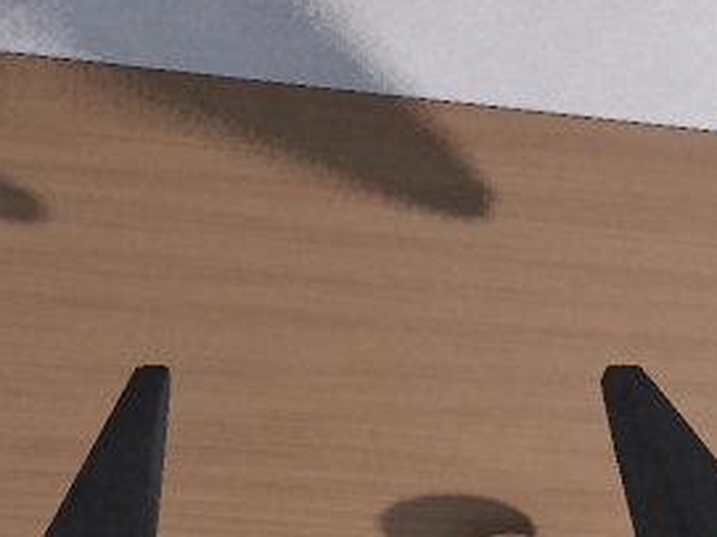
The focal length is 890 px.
pixel column 88, row 313 distance from lens (millimetres):
165
proximity winner pixel column 355, row 313 vs pixel column 51, row 212:
pixel column 51, row 212
lens-to-pixel column 67, row 123 distance (millimetres):
133
d(pixel column 51, row 212, pixel column 88, row 313) (millimetres):
26
3D dist pixel column 310, row 474 to pixel column 496, row 443 (millimetres):
43
